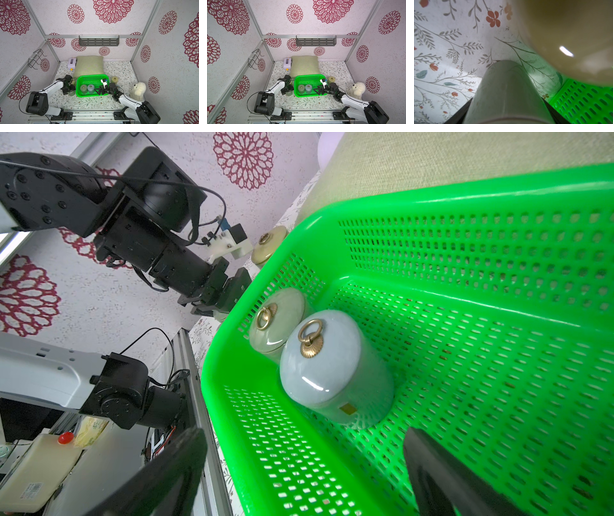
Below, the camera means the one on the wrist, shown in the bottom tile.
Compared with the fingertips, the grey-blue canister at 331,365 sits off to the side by 0.019m right.
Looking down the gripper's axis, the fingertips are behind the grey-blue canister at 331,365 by 0.068m.
